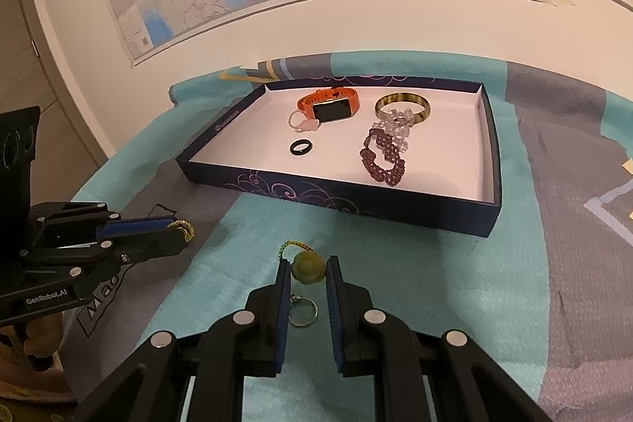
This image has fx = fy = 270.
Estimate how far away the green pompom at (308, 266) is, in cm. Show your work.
Real size: about 1.6 cm
Edges: (308, 251), (308, 284)
Apparent size = 284 - 251 = 33 px
Depth = focal length * real size / apparent size = 270 * 1.6 / 33 = 13.1 cm
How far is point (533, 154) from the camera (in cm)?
17.9
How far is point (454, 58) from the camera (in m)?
0.276
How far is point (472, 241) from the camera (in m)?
0.149
